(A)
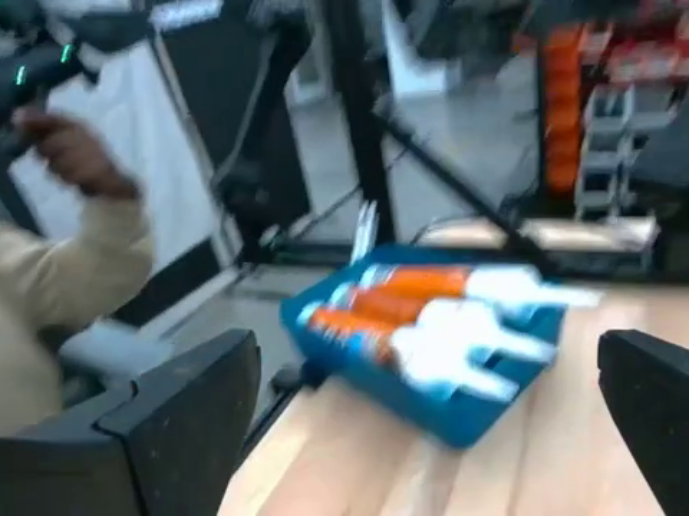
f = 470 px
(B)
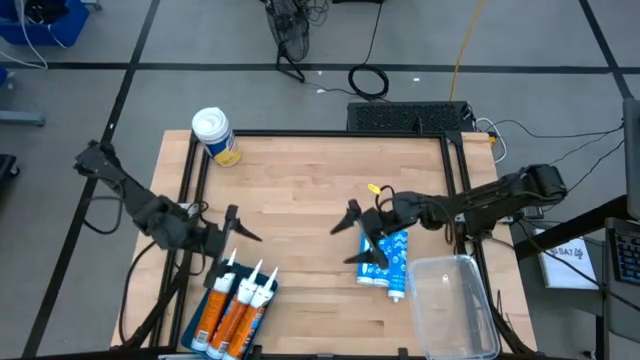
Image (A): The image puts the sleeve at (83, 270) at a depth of 0.5 meters.
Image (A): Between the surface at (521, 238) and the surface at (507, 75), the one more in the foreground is the surface at (521, 238).
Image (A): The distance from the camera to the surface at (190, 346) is 2.2 meters.
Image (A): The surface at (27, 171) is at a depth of 1.8 meters.
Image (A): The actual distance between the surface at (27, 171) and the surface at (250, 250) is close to 1.5 meters.
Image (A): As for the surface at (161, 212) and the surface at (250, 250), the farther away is the surface at (161, 212).
